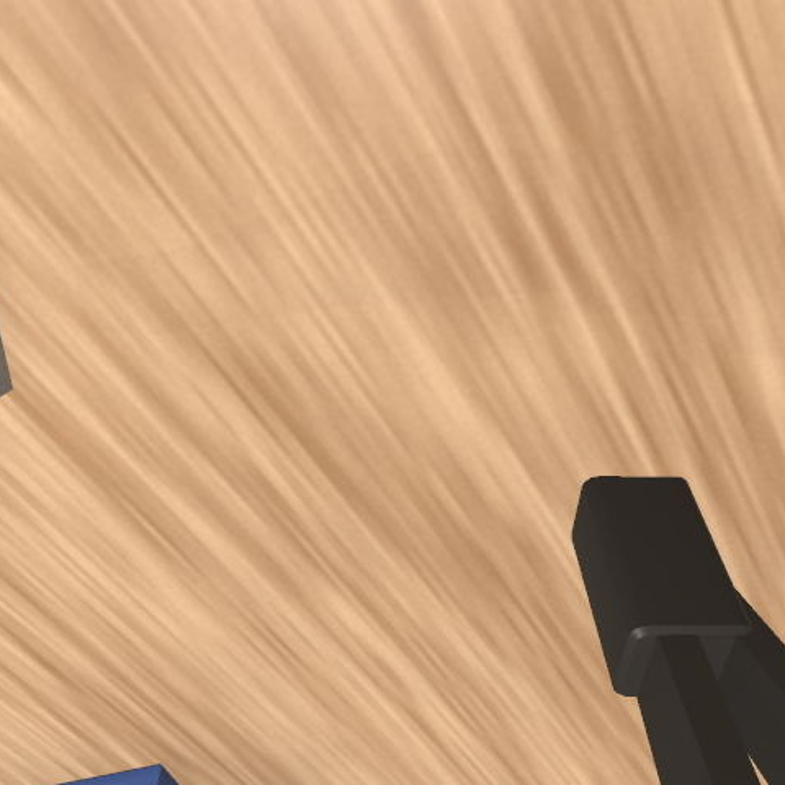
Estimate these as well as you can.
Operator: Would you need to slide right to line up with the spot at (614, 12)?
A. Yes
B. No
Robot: A. Yes
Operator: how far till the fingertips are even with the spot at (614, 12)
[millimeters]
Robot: 27 millimeters.
